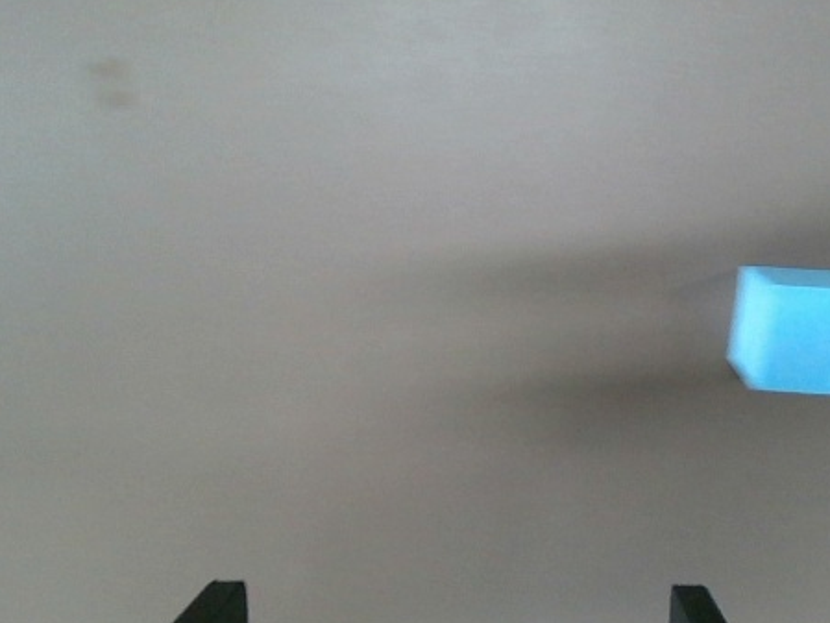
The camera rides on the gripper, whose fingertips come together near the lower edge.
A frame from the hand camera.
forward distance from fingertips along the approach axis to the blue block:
207mm
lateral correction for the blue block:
Right
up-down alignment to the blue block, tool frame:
46mm up
